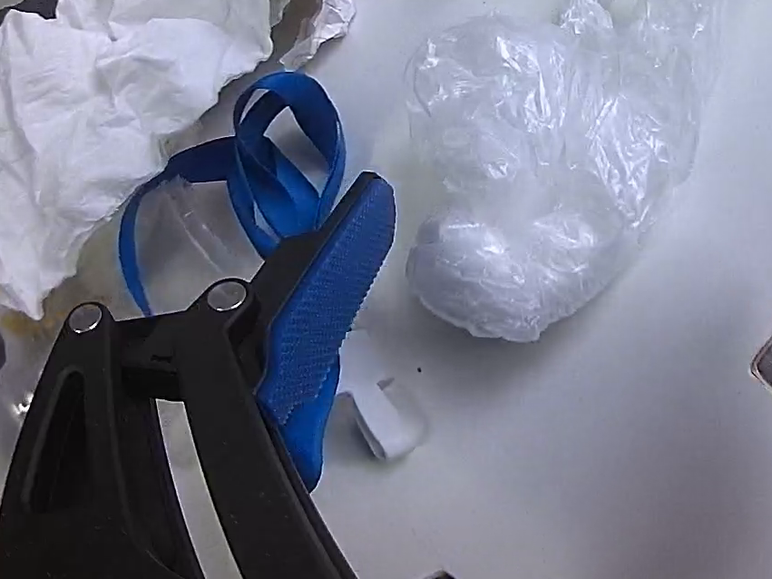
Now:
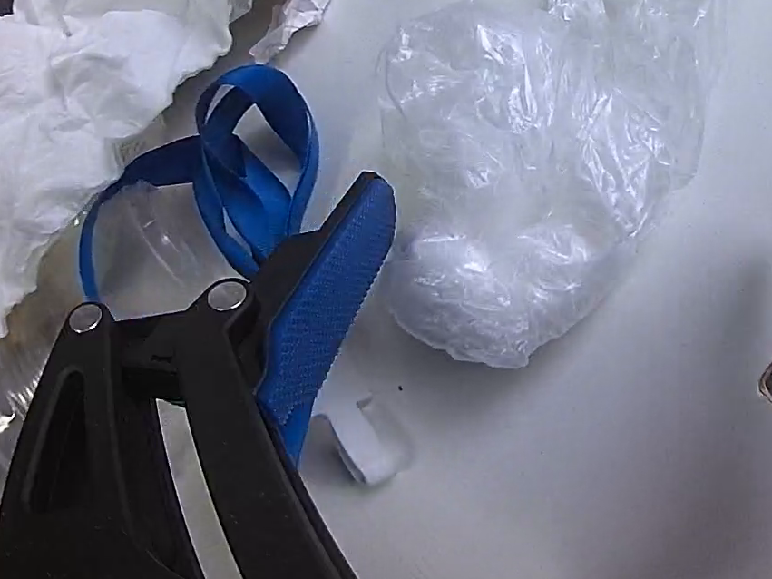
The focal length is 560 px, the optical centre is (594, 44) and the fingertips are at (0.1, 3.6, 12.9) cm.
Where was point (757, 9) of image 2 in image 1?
[759, 24]
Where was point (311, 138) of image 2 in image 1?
[339, 139]
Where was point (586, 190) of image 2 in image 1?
[594, 183]
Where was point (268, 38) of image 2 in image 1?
[297, 48]
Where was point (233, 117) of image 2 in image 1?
[265, 120]
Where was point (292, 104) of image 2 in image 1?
[321, 108]
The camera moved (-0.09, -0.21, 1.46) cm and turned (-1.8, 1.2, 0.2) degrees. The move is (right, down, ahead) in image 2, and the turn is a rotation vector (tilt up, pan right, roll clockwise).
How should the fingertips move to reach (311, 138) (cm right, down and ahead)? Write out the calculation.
Same point in image 1: (339, 139)
Lens distortion: too large to triangulate
Depth ≈ 14.6 cm
Right of the camera ≈ -8.2 cm
Down from the camera ≈ 2.7 cm
Offset = (right, down, depth) − fingertips = (-8.2, 2.7, 14.6) − (0.1, 3.6, 12.9) = (-8.3, -0.9, 1.7) cm
Between the fingers? no
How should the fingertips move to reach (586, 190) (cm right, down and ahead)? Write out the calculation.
Same point in image 1: (594, 183)
Lens distortion: small
With the camera's turn undone = (594, 183) rotated by (1.8, -1.2, -0.2) degrees = (583, 165)
Parallax in y = 165 − 190 = -25 px
Pixels from centre = 165 − 44 = 121 px
Depth = (focal length × move down − pixels from centre × move ahead) ÷ parallax = (560 × (-0.21) − 121 × 1.46) ÷ (-25) = (-117.6 − 176.66) ÷ (-25) = -294.26 ÷ (-25) = 11.8 cm
Right of the camera = (x − centre x) × depth ÷ focal length = (586 − 594) × 11.8 ÷ 560 = -0.2 cm
Down from the camera = (y − centre y) × depth ÷ focal length = (190 − 44) × 11.8 ÷ 560 = 3.1 cm
Offset = (right, down, depth) − fingertips = (-0.2, 3.1, 11.8) − (0.1, 3.6, 12.9) = (-0.3, -0.5, -1.1) cm
Between the fingers? yes
